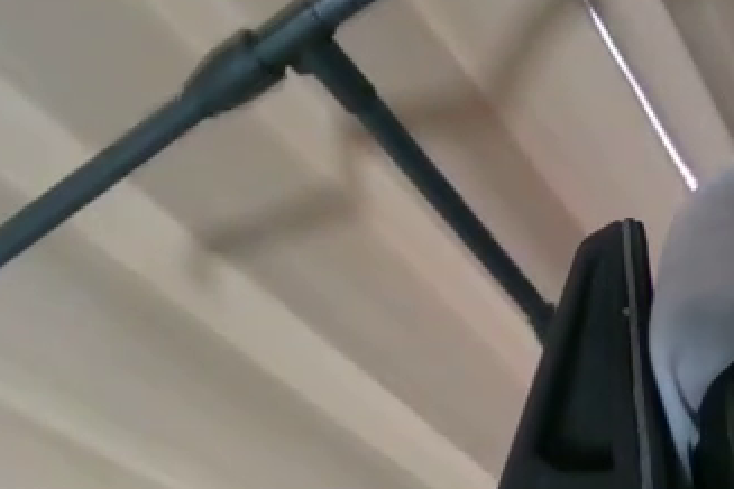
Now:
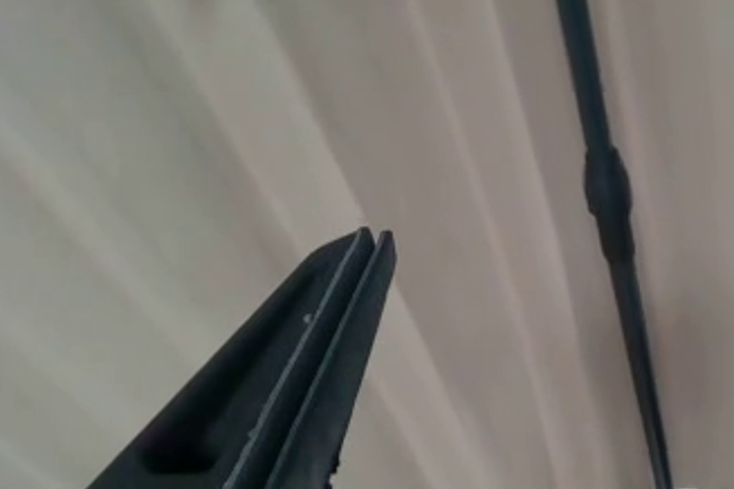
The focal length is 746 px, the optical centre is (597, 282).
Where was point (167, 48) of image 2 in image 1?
[201, 328]
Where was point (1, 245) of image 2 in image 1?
out of view
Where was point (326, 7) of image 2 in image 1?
[305, 258]
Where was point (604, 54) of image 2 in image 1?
[552, 199]
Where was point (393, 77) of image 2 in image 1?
[382, 286]
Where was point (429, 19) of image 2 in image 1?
[393, 231]
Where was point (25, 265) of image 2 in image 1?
out of view
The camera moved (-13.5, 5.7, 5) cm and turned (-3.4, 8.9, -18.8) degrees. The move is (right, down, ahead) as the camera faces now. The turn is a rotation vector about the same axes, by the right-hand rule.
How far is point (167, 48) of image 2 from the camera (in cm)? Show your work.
Match in image 1: (201, 328)
Lens distortion: small
Without the rotation = (201, 328) rotated by (3.4, -8.9, 18.8) degrees = (53, 123)
Shift in x = 53 − 167 = -114 px
Pixels from centre = 53 − 597 = -544 px
Depth = (focal length × move right − pixels from centre × move ahead) ÷ shift = (746 × (-13.5) − (-544) × 5) ÷ (-114) = (-10071 − (-2720)) ÷ (-114) = -7351 ÷ (-114) = 64.5 cm
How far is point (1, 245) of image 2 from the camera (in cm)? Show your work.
Match in image 1: out of view, so can't triangulate
Estimated depth ≈ 75.6 cm
